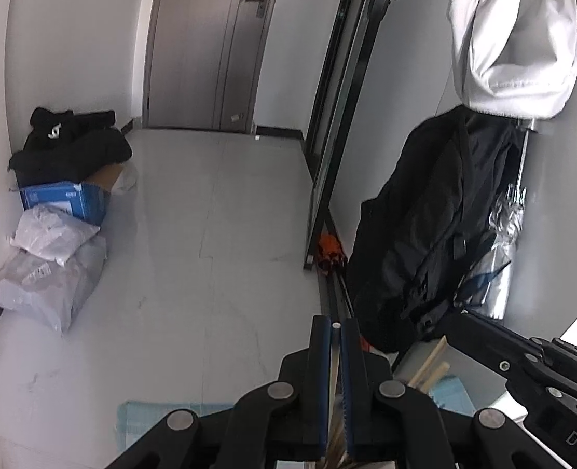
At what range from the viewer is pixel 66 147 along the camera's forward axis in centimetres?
83.5

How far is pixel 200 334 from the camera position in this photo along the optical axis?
0.870m

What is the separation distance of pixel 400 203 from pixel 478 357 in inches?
16.54

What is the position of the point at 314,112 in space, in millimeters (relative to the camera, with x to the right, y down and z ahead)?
(164, -843, 2099)

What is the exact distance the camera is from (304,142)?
88.40 inches

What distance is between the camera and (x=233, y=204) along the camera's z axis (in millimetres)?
1465

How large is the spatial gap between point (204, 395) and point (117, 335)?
1.048 feet

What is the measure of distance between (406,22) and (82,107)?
60.41 inches

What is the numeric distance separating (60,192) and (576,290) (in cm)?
135.5

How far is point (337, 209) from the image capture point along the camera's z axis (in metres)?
1.293

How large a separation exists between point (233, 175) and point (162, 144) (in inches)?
25.96

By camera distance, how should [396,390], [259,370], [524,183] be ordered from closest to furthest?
[396,390], [524,183], [259,370]

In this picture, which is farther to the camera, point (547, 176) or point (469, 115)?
point (469, 115)

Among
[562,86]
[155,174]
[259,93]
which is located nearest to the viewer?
[562,86]

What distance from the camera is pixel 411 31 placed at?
2.356ft

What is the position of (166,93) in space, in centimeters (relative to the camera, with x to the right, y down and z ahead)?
(-92.4, -103.0, 207.4)

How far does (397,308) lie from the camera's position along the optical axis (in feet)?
1.562

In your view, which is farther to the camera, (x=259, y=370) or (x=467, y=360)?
(x=259, y=370)

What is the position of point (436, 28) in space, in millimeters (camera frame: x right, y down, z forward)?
(341, -517, 603)

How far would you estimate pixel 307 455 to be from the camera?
0.195ft

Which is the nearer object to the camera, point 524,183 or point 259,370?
point 524,183

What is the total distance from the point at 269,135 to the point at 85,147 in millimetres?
1579

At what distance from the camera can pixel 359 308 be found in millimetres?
568
